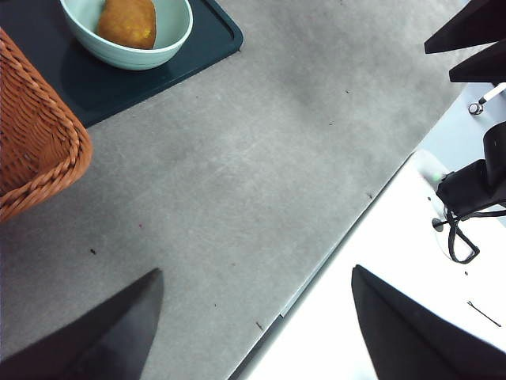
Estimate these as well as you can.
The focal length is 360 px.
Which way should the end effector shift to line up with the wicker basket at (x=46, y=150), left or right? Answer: left
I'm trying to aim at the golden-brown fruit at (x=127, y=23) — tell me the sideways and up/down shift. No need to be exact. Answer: left by 5 inches and up by 4 inches
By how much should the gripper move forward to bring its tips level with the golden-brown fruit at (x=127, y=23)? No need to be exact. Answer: 11 inches
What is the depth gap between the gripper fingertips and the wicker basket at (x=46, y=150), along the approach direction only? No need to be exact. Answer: 7 inches
